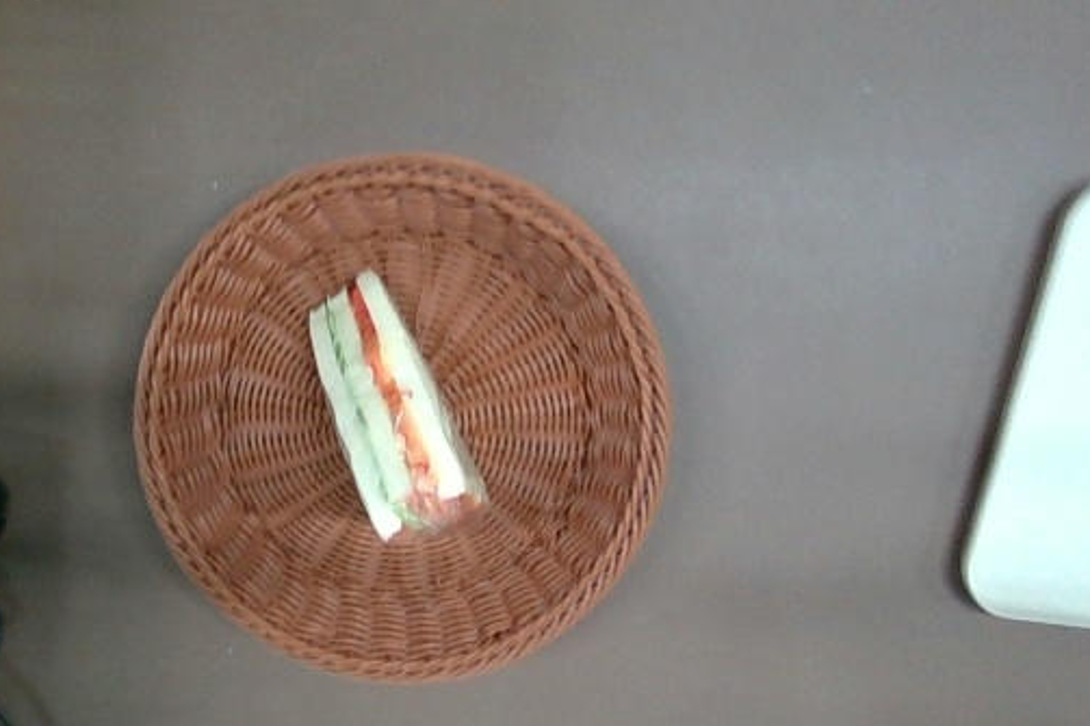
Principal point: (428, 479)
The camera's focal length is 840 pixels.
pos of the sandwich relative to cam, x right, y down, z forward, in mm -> (-18, -35, 413)
